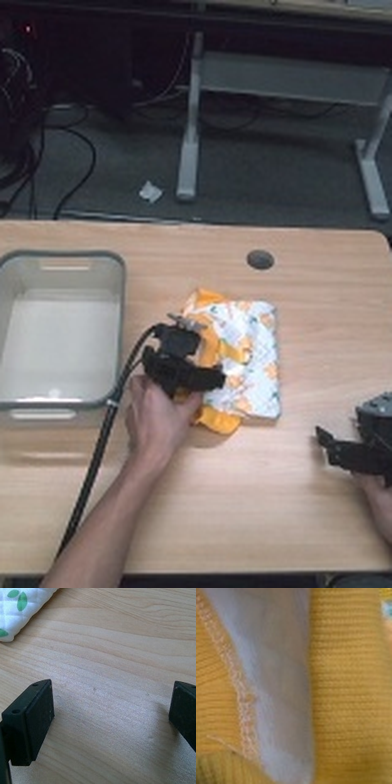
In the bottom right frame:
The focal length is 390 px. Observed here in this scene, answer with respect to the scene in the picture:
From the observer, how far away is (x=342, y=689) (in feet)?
0.227

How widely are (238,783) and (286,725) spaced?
1.8 centimetres

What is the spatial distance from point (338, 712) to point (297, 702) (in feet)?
0.039

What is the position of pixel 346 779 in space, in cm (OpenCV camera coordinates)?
(0.8, 1.6, 7.0)

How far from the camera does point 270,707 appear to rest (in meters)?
0.081

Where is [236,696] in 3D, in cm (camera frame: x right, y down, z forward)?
(-1.2, 0.2, 8.2)

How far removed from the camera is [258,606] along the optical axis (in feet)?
0.301

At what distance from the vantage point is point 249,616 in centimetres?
9.3

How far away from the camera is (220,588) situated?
0.308ft

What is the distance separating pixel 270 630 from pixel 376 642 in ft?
0.093

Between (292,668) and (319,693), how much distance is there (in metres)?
0.011

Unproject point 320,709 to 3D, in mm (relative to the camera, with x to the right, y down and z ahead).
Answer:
(4, 4, 70)

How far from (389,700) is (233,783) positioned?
0.097ft

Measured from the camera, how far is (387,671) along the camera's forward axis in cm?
7.0

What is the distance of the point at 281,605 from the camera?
3.38 inches

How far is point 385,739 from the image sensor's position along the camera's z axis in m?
0.068

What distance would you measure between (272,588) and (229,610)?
0.012 m

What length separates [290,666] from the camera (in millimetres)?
80
